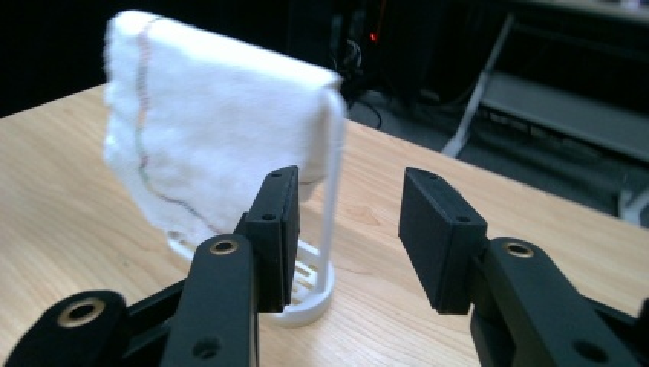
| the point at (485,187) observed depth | 16 inches. |
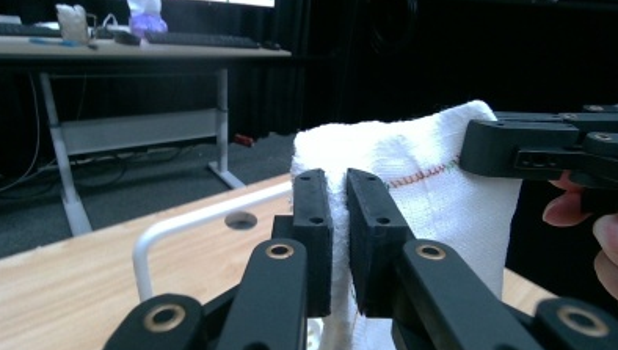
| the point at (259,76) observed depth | 92 inches. |
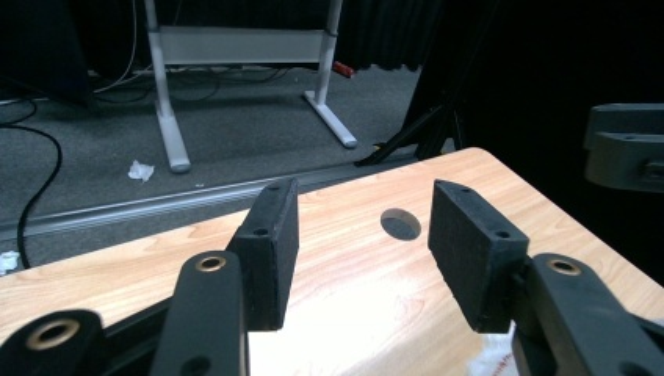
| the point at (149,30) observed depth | 48 inches. |
